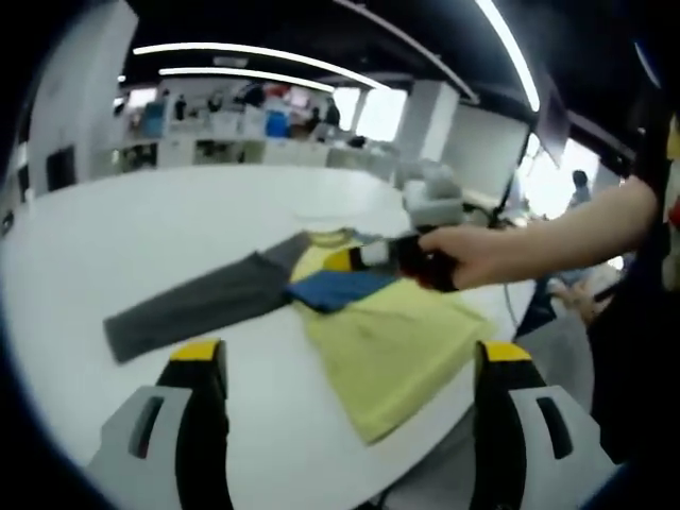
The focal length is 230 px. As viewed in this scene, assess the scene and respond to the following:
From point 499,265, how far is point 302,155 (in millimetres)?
2560

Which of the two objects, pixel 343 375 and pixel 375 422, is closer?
pixel 375 422

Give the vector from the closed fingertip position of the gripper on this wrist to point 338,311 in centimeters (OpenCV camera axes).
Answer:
(-1.3, 5.0, 22.4)

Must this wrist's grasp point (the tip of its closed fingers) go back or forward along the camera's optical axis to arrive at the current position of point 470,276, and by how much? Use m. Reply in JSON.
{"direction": "forward", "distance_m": 0.087}

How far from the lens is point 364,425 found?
20.0 centimetres

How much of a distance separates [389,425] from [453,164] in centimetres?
541.4

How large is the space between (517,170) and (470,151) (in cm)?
425.6

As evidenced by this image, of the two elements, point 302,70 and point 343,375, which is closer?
point 343,375

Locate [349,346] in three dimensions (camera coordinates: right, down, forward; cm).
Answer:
(0.1, 13.8, 29.6)

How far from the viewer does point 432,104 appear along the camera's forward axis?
3537 mm

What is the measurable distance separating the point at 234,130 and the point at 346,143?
162.6cm

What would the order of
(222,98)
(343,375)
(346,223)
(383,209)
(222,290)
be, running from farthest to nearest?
1. (222,98)
2. (383,209)
3. (346,223)
4. (222,290)
5. (343,375)

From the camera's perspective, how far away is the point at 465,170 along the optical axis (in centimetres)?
438.3

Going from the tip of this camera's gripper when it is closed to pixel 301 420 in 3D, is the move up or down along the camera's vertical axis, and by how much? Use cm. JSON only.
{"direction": "down", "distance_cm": 14.1}

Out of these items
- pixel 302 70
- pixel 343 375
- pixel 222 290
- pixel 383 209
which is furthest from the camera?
pixel 302 70

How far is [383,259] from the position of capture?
0.250m

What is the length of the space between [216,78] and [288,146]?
15.610 feet

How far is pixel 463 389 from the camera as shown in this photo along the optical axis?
0.263 metres

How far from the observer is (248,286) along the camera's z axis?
0.345 m

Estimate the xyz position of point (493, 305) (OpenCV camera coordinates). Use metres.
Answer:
(0.367, 0.145, 0.472)

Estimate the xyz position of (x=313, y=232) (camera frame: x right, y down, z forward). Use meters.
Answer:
(-0.085, -0.039, 0.554)

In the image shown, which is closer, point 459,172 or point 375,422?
point 375,422

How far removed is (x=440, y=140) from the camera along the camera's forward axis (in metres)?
4.095

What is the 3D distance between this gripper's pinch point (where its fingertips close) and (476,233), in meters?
0.169

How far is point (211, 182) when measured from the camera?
0.692 metres

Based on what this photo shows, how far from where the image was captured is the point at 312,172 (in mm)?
1091

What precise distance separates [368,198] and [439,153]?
425.4 cm
